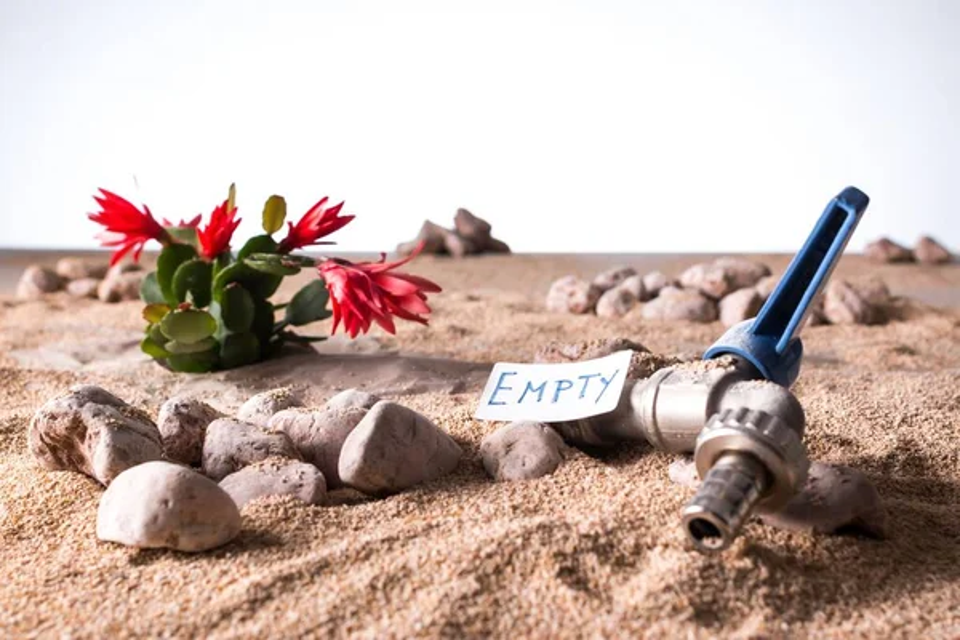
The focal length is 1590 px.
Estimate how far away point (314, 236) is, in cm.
69.1
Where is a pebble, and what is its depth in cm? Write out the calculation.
Pixel: (816, 501)
Edges: (668, 474), (885, 512)
Size in the image = sqrt((885 - 668)^2 + (512 - 474)^2) = 220 px
Actual size: about 6.3 cm
Depth = focal length * actual size / size in the image = 1590 * 6.3 / 220 = 45.5 cm
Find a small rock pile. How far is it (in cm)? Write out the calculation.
Pixel: (231, 456)
Edges: (42, 463), (458, 447)
Size in the image = sqrt((458 - 42)^2 + (463 - 447)^2) = 416 px
Actual size: about 13.2 cm
Depth = focal length * actual size / size in the image = 1590 * 13.2 / 416 = 50.5 cm
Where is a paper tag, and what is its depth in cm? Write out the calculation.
Pixel: (554, 389)
Edges: (480, 400), (626, 378)
Size in the image = sqrt((626 - 480)^2 + (400 - 378)^2) = 148 px
Actual size: about 5.0 cm
Depth = focal length * actual size / size in the image = 1590 * 5.0 / 148 = 53.7 cm
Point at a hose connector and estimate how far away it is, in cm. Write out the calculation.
Pixel: (743, 474)
Edges: (693, 544), (781, 418)
Size in the image = sqrt((781 - 693)^2 + (544 - 418)^2) = 154 px
Actual size: about 4.1 cm
Depth = focal length * actual size / size in the image = 1590 * 4.1 / 154 = 42.3 cm
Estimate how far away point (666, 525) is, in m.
0.446
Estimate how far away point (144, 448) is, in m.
0.503
